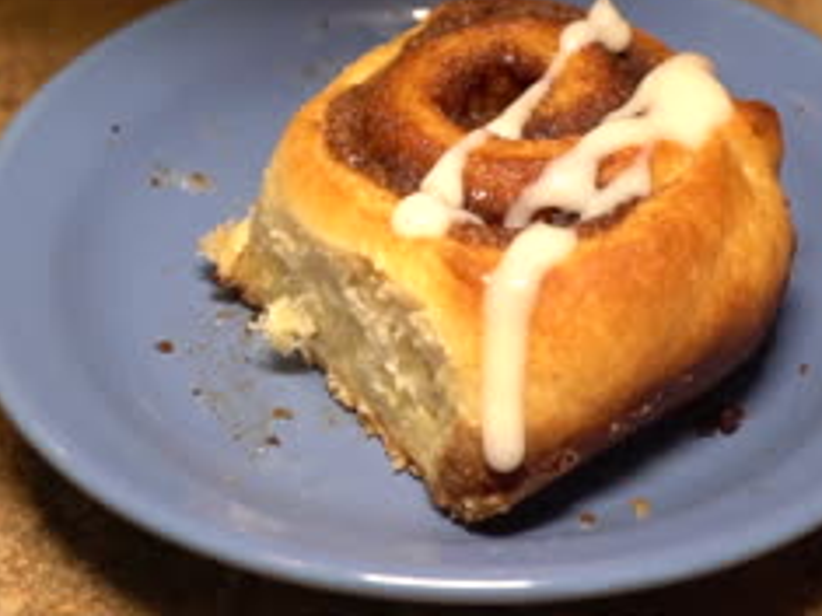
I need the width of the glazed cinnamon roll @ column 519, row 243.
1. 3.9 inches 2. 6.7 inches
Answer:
1.
